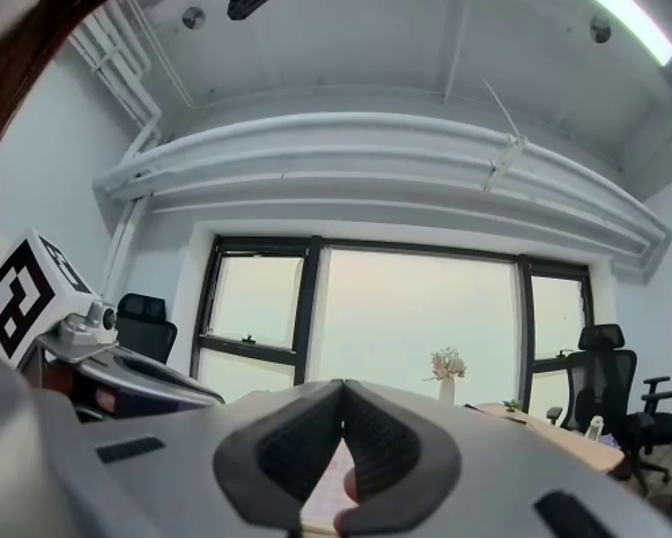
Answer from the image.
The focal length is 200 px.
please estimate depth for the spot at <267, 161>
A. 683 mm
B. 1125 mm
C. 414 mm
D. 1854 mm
B.
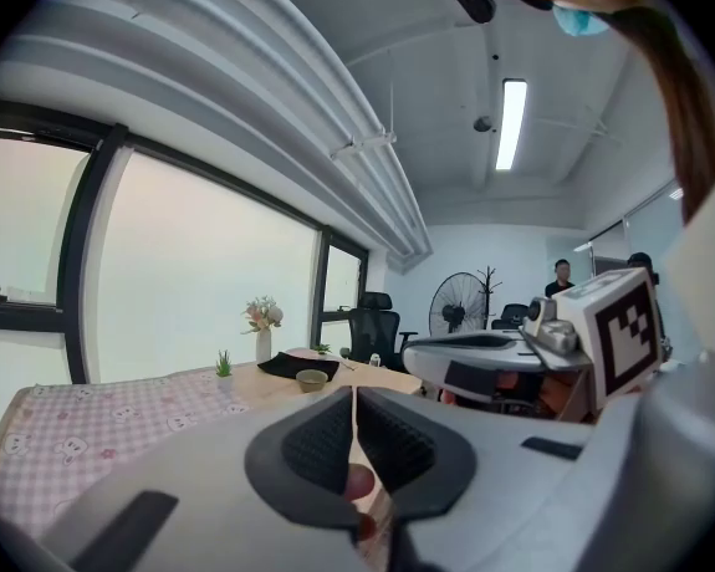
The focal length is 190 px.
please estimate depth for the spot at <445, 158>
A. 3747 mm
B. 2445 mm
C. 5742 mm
B.
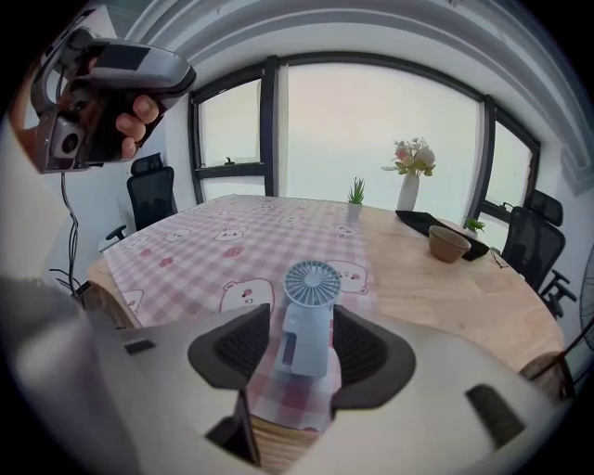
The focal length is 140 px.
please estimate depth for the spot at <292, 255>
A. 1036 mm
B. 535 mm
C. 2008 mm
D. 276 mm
D.
